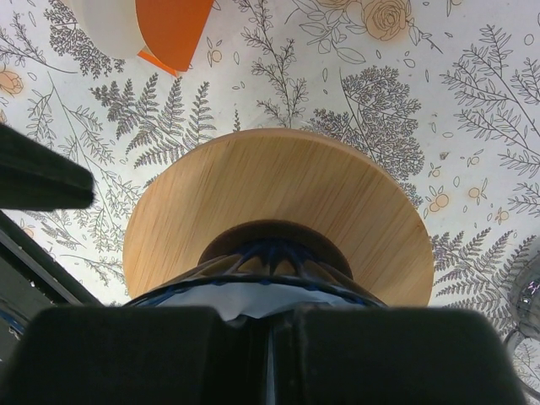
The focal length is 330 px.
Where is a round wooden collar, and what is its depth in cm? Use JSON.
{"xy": [306, 179], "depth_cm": 10.8}
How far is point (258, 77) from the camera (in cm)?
23.3
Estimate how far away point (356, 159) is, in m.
0.105
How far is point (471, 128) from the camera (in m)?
0.237
